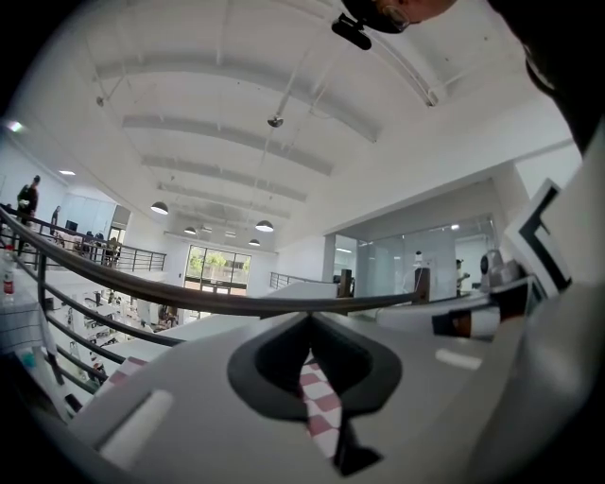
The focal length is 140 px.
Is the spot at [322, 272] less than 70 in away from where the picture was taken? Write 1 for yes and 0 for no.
0

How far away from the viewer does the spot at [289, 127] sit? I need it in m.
2.340 m

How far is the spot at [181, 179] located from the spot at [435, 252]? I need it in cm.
727.1 cm

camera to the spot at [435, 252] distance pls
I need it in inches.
106.2 in

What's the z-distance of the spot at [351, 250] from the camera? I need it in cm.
459.4 cm

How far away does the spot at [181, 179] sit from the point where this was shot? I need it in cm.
339.0 cm

